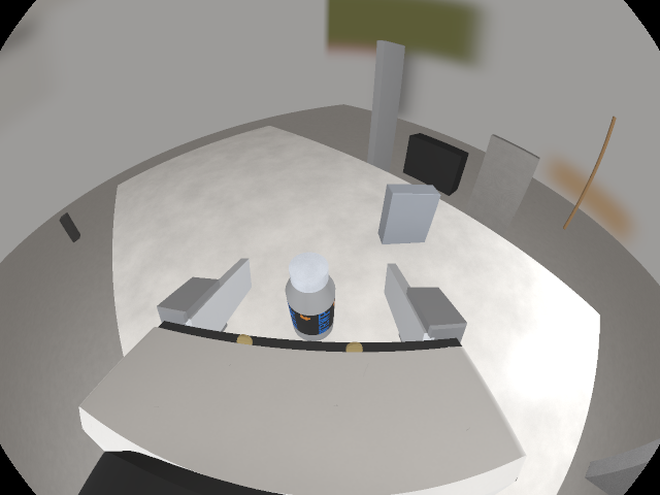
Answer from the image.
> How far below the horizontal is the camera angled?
44 deg.
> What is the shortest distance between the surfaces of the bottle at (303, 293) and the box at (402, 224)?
128 millimeters.
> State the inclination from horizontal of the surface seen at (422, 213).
90 deg.
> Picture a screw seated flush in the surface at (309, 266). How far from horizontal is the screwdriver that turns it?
90 deg.
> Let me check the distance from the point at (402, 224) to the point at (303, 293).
183 millimeters.
